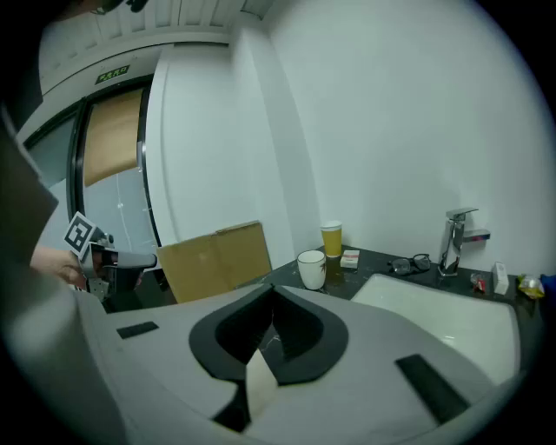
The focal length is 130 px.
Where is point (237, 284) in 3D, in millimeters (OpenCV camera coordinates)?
(-237, 397, 767)

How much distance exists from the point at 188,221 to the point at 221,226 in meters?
0.195

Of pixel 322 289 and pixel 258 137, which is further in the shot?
pixel 258 137

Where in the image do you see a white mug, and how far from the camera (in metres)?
[312, 269], 0.316 metres

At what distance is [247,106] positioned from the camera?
58.7 centimetres

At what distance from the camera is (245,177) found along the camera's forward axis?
0.789m

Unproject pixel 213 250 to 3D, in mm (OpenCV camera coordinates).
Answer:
(-352, 165, 699)

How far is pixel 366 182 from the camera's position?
418 millimetres

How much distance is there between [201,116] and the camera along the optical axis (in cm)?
61.5

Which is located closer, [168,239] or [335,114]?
[335,114]

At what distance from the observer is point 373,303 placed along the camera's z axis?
251 mm

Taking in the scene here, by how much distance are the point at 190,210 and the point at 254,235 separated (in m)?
0.406

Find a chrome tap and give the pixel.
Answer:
[456, 240]

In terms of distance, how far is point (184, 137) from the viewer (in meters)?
0.593

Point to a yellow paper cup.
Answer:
(330, 240)

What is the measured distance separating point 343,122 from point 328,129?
73 millimetres

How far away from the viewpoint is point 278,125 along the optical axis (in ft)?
1.669

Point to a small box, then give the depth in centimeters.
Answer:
(351,258), 40.5 centimeters

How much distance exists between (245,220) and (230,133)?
56.2cm

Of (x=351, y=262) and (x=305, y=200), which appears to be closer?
(x=351, y=262)

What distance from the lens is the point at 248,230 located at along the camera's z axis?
2.625 feet
